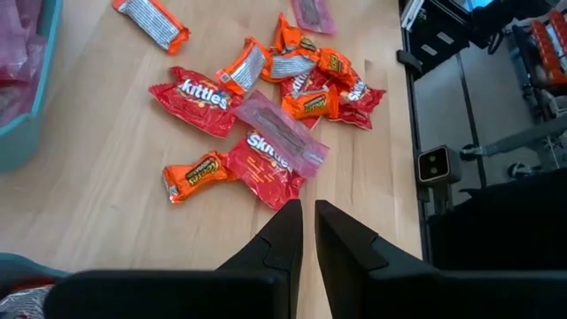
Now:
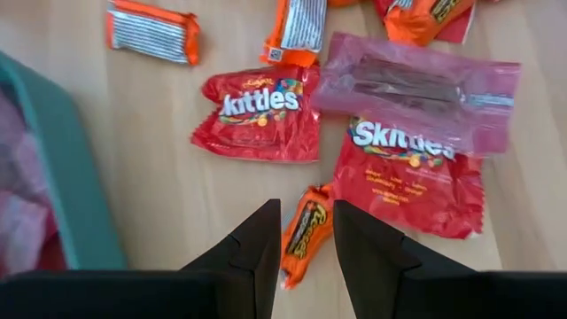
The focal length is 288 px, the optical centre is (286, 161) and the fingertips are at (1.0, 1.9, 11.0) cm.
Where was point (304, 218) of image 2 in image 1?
[204, 163]
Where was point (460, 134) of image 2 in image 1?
[298, 164]
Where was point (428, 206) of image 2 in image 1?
[272, 188]
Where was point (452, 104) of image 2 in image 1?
[298, 149]
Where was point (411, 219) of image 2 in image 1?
[261, 191]
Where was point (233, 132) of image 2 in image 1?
[179, 100]
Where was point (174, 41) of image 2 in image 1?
[168, 34]
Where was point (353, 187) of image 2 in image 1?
[238, 162]
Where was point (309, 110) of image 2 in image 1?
[230, 114]
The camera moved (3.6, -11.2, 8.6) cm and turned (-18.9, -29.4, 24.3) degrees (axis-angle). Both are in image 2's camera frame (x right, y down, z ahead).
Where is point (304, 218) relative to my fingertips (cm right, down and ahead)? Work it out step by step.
Same point in image 1: (204, 163)
Lens distortion: small
With the camera's turn undone = (204, 163) rotated by (18.9, 29.4, -24.3) degrees = (339, 69)
Disparity in y = 69 − 218 = -149 px
Pixels from centre = 69 − 161 = -92 px
Depth = (focal length × move down − pixels from centre × move ahead) ÷ disparity = (288 × (-11.2) − (-92) × 8.6) ÷ (-149) = (-3225.6 − (-791.2)) ÷ (-149) = -2434.4 ÷ (-149) = 16.3 cm
Right of the camera = (x − centre x) × depth ÷ focal length = (304 − 286) × 16.3 ÷ 288 = 1.0 cm
Down from the camera = (y − centre y) × depth ÷ focal length = (218 − 161) × 16.3 ÷ 288 = 3.2 cm
From the fingertips = (right, down, depth) − fingertips = (1.0, 3.2, 16.3) − (1.0, 1.9, 11.0) = (0.0, 1.3, 5.3) cm
Between the fingers? no
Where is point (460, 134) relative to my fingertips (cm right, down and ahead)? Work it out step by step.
Same point in image 1: (298, 164)
Lens distortion: small
With the camera's turn undone = (298, 164) rotated by (18.9, 29.4, -24.3) degrees = (443, 15)
Disparity in y = 15 − 134 = -119 px
Pixels from centre = 15 − 161 = -146 px
Depth = (focal length × move down − pixels from centre × move ahead) ÷ disparity = (288 × (-11.2) − (-146) × 8.6) ÷ (-119) = (-3225.6 − (-1255.6)) ÷ (-119) = -1970 ÷ (-119) = 16.6 cm
Right of the camera ≈ 10.2 cm
Down from the camera ≈ -1.6 cm
From the fingertips = (right, down, depth) − fingertips = (10.2, -1.6, 16.6) − (1.0, 1.9, 11.0) = (9.2, -3.5, 5.6) cm
Between the fingers? no
